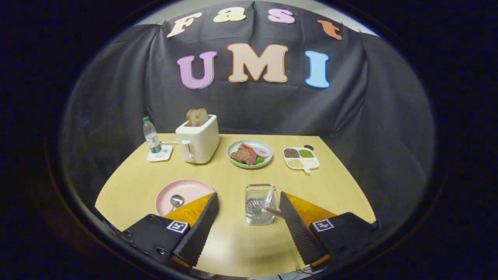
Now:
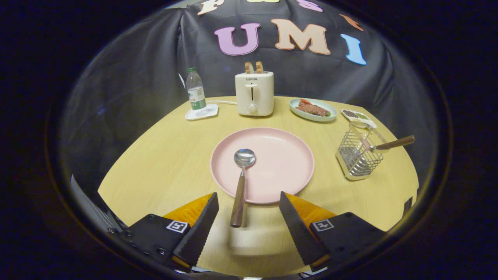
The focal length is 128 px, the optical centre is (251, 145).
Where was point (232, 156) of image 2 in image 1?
[169, 199]
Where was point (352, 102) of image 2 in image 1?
[306, 132]
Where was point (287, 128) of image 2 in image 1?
[217, 175]
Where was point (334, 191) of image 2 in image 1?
[232, 234]
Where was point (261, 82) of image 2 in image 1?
[193, 138]
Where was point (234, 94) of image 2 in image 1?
hidden
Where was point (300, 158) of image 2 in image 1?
hidden
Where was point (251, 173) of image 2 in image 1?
hidden
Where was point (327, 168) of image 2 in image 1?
[233, 215]
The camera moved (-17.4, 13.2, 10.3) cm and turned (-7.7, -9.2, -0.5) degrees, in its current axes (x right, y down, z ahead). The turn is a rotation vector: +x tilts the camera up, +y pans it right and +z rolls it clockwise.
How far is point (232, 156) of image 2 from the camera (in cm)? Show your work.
Match in image 1: (169, 199)
Lens distortion: too large to triangulate
Depth by eye ≈ 28.7 cm
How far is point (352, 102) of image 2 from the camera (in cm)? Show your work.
Match in image 1: (306, 132)
Lens distortion: too large to triangulate
Depth by eye ≈ 62.7 cm
